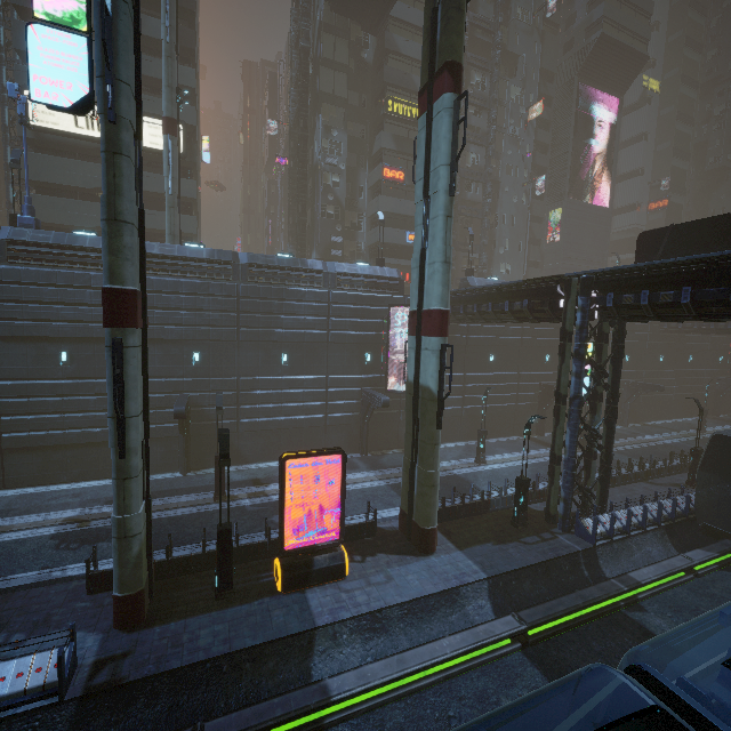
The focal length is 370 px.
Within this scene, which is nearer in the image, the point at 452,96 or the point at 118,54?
the point at 118,54

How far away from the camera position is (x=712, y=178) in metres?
72.1

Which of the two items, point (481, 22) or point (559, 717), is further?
point (481, 22)

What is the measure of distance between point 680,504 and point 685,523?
106 cm

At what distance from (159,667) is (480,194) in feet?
161

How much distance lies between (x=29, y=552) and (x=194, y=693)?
400 inches

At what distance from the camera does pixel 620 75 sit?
47688mm

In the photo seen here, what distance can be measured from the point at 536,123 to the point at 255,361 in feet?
166

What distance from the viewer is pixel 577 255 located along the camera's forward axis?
49656mm

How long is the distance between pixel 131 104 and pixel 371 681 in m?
17.2

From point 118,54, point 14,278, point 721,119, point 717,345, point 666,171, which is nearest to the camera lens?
point 118,54

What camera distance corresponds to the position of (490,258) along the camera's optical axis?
151 ft

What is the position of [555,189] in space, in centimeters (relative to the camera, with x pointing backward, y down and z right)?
(-4897, -2364, 2548)

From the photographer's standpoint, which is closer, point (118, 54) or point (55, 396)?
point (118, 54)

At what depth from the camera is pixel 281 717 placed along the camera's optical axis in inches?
358

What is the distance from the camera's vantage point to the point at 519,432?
3403 cm

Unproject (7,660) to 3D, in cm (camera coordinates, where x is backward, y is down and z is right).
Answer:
(-918, 742, -899)

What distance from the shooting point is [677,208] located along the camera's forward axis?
66.3 m

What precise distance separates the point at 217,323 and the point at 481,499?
1843 centimetres

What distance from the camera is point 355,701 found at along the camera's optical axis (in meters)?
10.1

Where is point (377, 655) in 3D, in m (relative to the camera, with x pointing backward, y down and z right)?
(-11.52, 9.13, 0.38)

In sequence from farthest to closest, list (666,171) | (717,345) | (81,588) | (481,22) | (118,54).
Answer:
(666,171), (717,345), (481,22), (81,588), (118,54)

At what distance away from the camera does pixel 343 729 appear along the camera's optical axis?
955 centimetres
